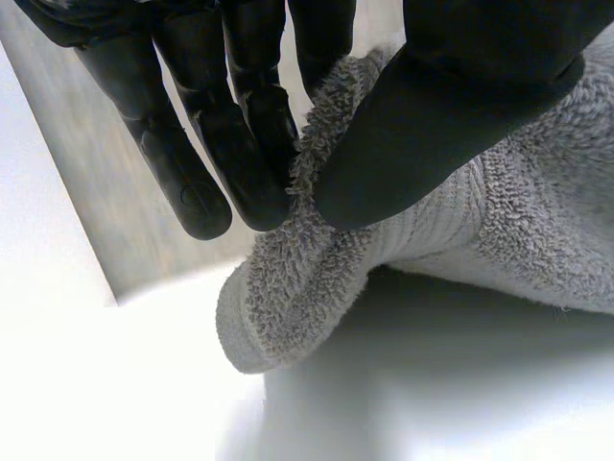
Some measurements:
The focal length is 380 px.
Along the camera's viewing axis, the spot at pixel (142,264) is 23.4 inches out.
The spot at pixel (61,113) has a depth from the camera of 21.2 inches.
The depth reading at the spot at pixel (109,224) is 22.7 inches.
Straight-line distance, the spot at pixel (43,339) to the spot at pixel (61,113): 12.5 inches.
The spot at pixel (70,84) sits 21.0 inches from the camera.
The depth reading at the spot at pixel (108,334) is 21.6 inches.
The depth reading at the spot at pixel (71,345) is 18.5 inches.
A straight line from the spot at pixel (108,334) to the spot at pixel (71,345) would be 3.1 inches long.
